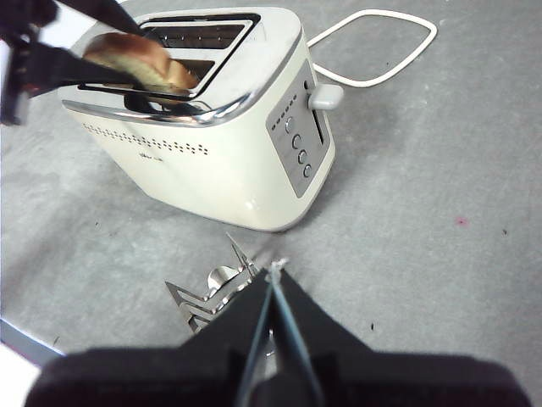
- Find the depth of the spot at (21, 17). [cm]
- ~26.0 cm
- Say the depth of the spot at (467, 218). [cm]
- ~36.8 cm
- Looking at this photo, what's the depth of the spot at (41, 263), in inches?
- ~20.2 in
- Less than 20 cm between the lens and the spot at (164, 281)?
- no
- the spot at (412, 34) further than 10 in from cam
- yes
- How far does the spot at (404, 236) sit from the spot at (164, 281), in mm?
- ~265 mm
